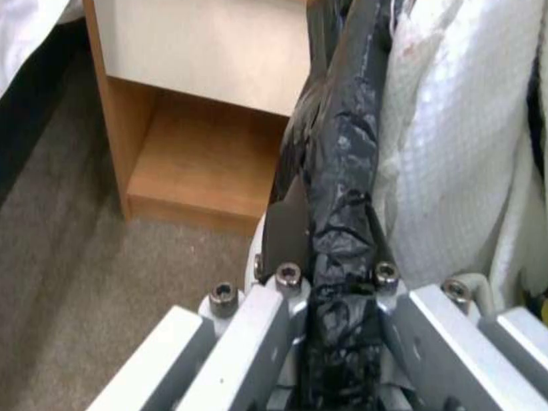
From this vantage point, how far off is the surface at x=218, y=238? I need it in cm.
approximately 70.5 centimetres
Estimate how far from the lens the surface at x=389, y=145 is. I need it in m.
approximately 0.112 metres
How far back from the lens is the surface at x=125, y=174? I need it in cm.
approximately 61.3 centimetres
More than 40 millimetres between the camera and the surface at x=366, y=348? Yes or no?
yes
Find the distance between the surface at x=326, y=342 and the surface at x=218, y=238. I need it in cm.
approximately 63.0 centimetres
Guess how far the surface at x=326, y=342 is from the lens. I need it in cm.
approximately 9.0 centimetres
